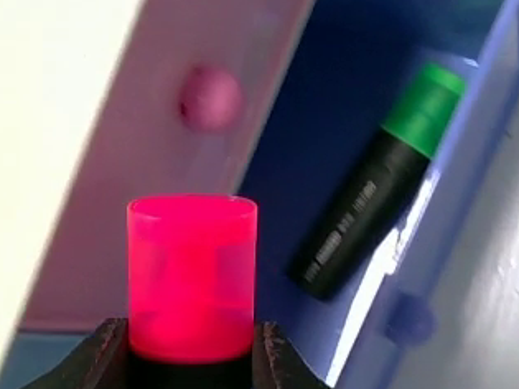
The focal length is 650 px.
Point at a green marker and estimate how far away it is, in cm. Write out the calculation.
Position in the image: (376, 185)
Opposite edges: (310, 294), (455, 74)
Span in pixels = sqrt((455 - 310)**2 + (294 - 74)**2) = 263 px
Actual span ~ 10.5 cm
Depth = focal length * actual span / span in pixels = 650 * 10.5 / 263 = 26.0 cm
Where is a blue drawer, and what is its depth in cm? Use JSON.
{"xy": [475, 79], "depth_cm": 19.4}
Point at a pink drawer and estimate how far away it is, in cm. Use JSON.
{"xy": [180, 46], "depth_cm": 17.3}
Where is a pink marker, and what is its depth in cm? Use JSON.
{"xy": [190, 299], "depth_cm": 12.8}
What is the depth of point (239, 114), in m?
0.209
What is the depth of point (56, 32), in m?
0.164
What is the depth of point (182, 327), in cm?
13.0
